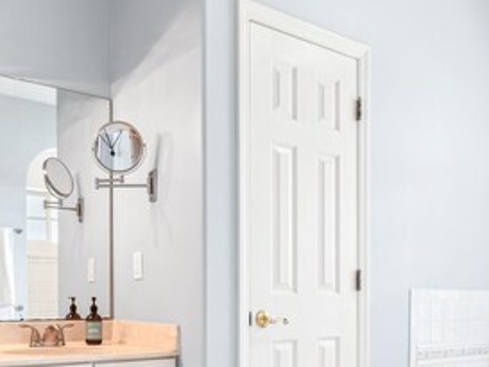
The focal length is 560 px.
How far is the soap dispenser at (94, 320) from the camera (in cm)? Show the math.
Opposite edges: (94, 296), (93, 345)
Real span ≈ 21.5 cm
Span in the image = √((94 - 93)² + (345 - 296)²) = 49 px
Distance from the camera = focal length · real span / span in the image = 560 · 21.5 / 49 = 245.7 cm
